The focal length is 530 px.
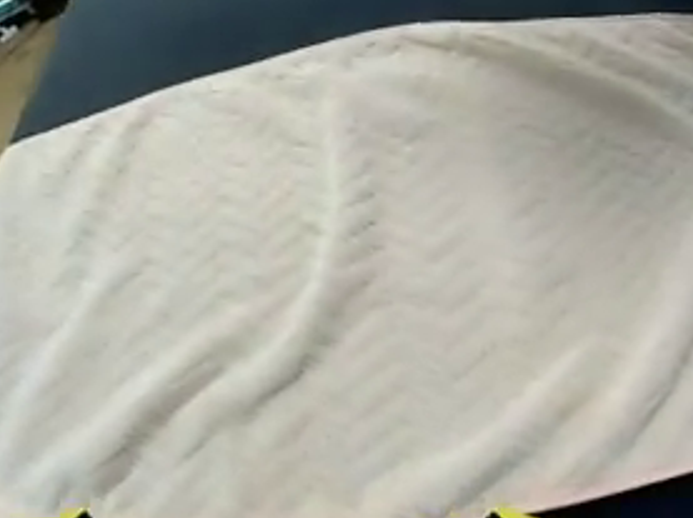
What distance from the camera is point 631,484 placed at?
22.1 cm

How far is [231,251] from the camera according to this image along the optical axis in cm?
31.3

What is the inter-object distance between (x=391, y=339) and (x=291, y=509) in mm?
102

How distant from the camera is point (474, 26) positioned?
36.6 cm

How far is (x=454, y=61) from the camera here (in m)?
0.353

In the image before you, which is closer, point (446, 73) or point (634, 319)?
point (634, 319)

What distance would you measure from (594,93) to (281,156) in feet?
0.718

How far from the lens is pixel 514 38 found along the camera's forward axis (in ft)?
1.163

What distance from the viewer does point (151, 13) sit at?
1.484 ft

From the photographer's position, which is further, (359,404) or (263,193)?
(263,193)

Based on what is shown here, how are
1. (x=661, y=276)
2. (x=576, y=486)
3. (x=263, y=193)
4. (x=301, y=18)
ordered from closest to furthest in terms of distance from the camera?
(x=576, y=486)
(x=661, y=276)
(x=263, y=193)
(x=301, y=18)

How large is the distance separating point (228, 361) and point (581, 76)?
301 millimetres

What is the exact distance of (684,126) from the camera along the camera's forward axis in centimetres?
30.6

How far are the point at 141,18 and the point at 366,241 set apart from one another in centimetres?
34.2

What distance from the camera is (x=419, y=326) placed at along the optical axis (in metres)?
0.277

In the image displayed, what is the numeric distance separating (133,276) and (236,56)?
0.648ft

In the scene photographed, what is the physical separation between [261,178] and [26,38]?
2.108 m

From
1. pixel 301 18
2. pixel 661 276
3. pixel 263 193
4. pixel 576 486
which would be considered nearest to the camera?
pixel 576 486

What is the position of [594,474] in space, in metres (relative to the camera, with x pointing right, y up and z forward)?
(0.126, -0.102, 0.228)

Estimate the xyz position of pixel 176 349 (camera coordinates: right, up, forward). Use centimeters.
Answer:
(-9.7, -5.1, 28.8)

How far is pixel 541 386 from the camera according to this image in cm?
25.3

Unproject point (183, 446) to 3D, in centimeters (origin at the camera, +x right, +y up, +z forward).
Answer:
(-8.6, -10.0, 26.2)
